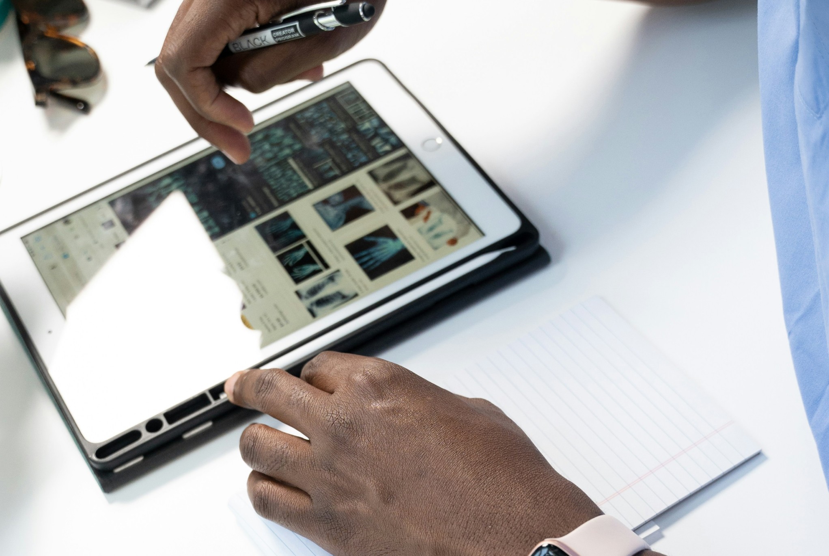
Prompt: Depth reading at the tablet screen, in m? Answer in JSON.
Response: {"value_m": 0.559}

